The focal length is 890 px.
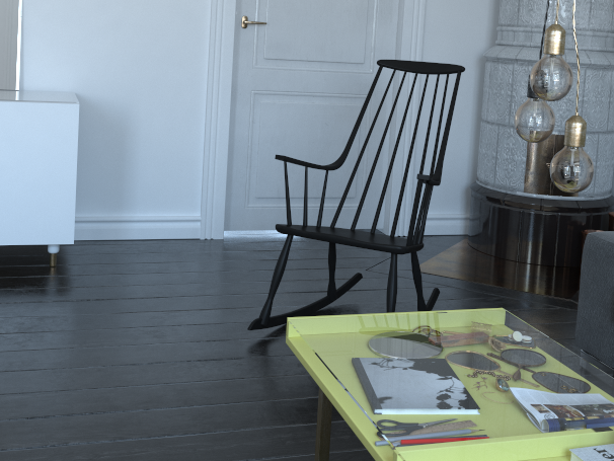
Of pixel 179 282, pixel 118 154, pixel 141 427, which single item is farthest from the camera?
pixel 118 154

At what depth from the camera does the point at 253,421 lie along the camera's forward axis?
2.62 meters

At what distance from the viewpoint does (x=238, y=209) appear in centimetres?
476

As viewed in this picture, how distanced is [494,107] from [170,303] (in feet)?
6.60

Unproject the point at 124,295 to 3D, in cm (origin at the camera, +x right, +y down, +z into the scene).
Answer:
(-73, 25, 368)

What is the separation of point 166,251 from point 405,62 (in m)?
1.51

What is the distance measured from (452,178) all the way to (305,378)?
236 centimetres

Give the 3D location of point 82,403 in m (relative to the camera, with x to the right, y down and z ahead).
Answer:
(-0.64, 0.49, 2.67)

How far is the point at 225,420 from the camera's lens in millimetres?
2618

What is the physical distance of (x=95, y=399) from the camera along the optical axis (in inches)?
106

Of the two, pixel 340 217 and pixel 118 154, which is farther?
pixel 340 217

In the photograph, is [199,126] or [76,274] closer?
[76,274]

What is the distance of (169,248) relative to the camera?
4.43 m

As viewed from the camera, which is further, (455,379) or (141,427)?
(455,379)

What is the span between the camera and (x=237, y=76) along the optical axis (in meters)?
4.59

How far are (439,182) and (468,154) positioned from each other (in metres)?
1.77

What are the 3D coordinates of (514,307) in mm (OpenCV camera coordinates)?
(872, 319, 3817)

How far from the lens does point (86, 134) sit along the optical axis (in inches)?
173

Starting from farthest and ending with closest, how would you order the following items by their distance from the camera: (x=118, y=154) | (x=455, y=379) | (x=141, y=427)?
(x=455, y=379) > (x=118, y=154) > (x=141, y=427)

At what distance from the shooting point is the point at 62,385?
110 inches

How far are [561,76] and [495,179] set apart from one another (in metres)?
3.17

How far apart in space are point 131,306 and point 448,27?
7.82ft

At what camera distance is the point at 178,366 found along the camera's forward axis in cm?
299
